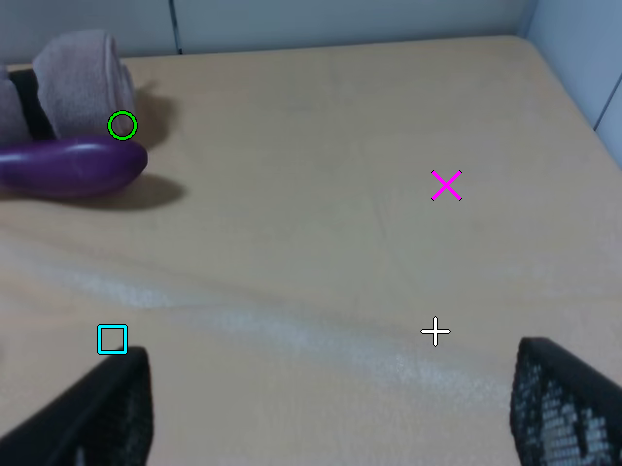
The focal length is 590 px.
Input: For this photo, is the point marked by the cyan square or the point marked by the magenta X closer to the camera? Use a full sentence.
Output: Between the point marked by the cyan square and the point marked by the magenta X, the one that comes first in depth is the point marked by the cyan square.
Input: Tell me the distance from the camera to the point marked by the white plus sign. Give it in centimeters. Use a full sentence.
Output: Relative to the camera, the point marked by the white plus sign sits at a depth of 43.4 cm.
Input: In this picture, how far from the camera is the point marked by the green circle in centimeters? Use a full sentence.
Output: The z-distance from the camera to the point marked by the green circle is 54.6 cm.
